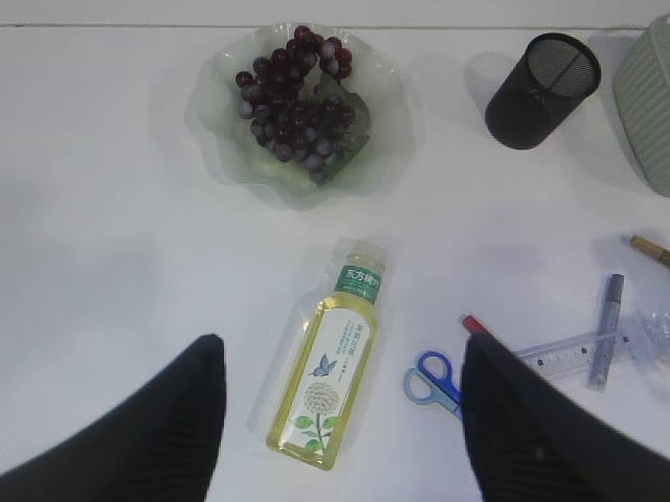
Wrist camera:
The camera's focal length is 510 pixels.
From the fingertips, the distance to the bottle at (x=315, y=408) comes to 0.32 m.
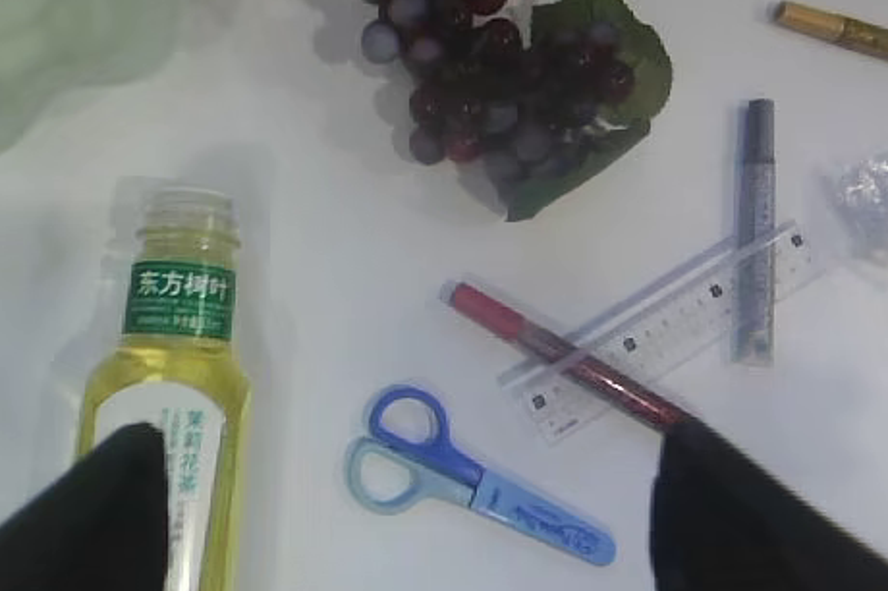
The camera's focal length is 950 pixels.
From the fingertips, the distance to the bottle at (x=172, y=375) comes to 0.23 m.
